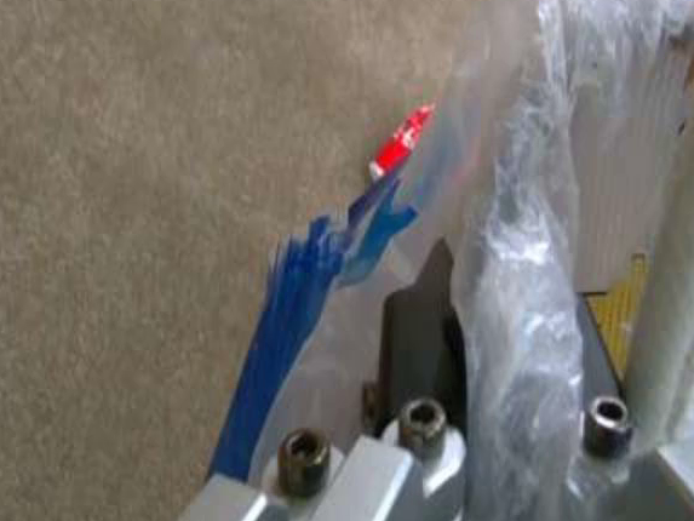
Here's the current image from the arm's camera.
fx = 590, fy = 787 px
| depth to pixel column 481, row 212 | 11.1 centimeters |
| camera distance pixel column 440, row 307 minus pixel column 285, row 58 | -56.9 centimeters |
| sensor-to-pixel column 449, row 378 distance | 10.5 centimeters |
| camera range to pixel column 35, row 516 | 39.8 centimeters |
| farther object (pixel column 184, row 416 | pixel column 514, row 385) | pixel column 184, row 416 |
